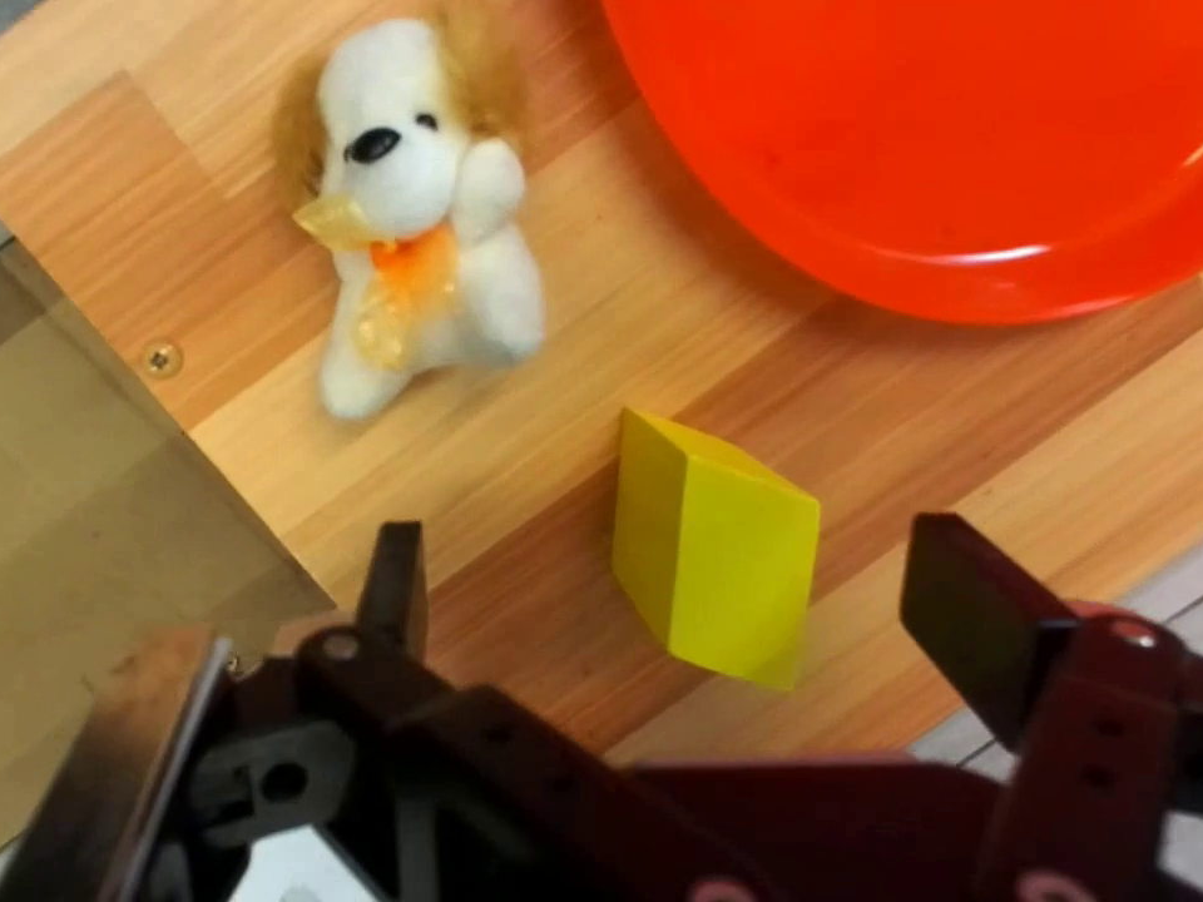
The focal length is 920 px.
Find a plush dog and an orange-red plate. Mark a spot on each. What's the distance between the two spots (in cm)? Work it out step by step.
Plush dog: pixel (400, 114), depth ≈ 15.0 cm
Orange-red plate: pixel (1001, 158), depth ≈ 19.2 cm
Gap across the image ≈ 12.0 cm
Depth gap = 19.2 − 15.0 = 4.2 cm
Distance = √(gap across the image² + depth gap²) = √(12.0² + 4.2²) = 12.7 cm
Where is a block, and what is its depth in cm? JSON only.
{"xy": [718, 524], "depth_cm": 15.1}
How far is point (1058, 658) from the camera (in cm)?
12.2
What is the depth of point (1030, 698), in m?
0.127
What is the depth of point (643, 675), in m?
0.218
